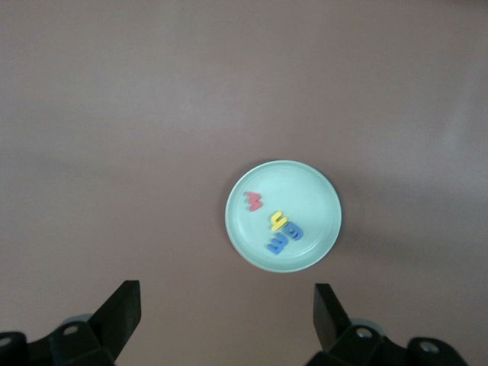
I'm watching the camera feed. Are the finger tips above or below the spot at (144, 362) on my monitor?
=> above
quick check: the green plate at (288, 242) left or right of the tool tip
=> right
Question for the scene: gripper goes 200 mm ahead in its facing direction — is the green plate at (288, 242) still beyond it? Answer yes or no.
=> yes
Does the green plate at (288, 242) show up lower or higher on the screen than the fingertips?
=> higher
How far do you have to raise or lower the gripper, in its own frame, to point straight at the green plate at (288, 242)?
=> 72 mm down
